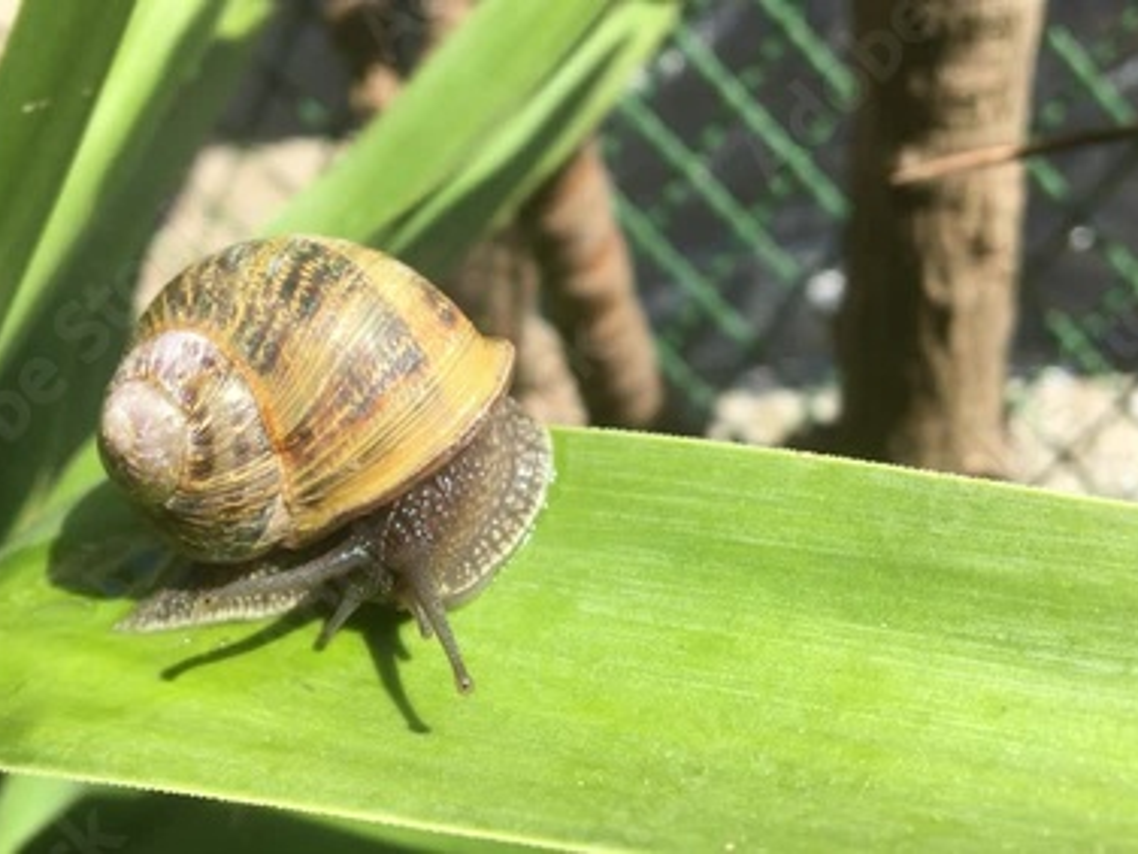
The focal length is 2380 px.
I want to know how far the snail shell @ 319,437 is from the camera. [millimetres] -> Depth: 177 millimetres.
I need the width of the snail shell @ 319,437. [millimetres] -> I'd put it at 32 millimetres.
